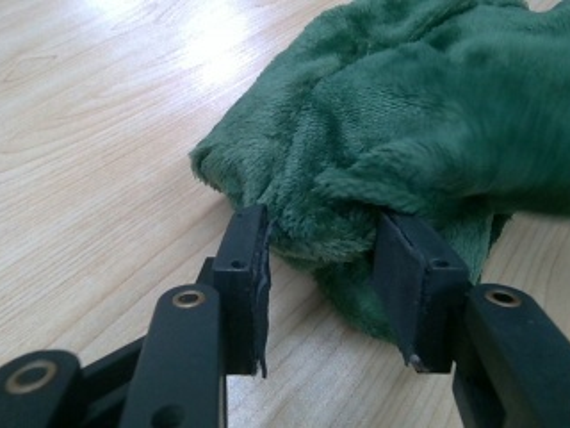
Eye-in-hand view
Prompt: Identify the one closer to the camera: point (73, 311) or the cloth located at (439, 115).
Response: The cloth located at (439, 115)

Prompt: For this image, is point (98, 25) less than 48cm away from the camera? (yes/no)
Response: Yes

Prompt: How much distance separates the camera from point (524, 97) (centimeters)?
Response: Around 11.5cm

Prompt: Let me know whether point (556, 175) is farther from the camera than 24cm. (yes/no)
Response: No

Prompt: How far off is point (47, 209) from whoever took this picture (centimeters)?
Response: Around 17.0cm

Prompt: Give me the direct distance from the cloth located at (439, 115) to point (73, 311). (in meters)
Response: Around 0.141m

